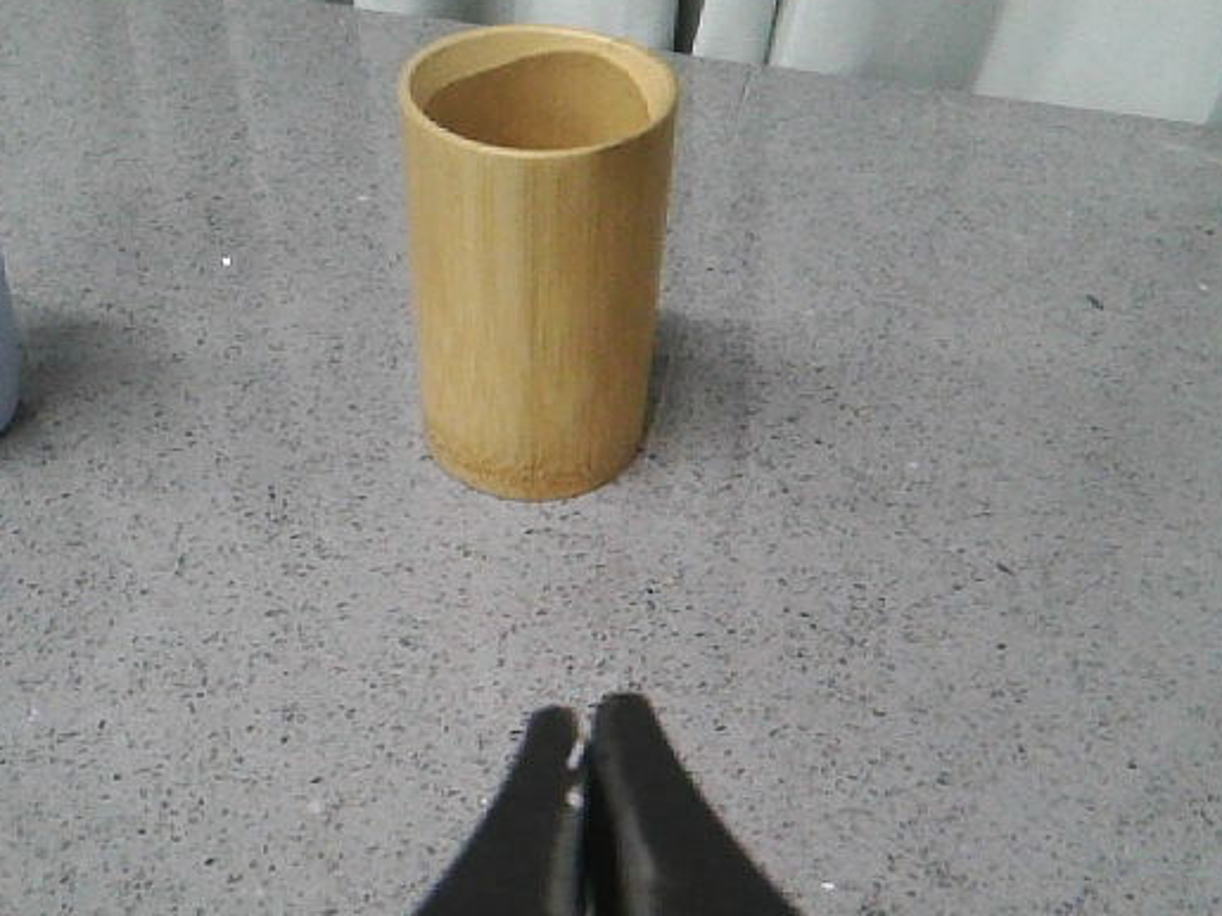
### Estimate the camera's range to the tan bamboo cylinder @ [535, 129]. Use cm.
37.6 centimeters

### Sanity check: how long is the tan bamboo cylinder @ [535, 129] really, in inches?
5.8 inches

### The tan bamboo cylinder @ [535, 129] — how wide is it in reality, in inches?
2.9 inches

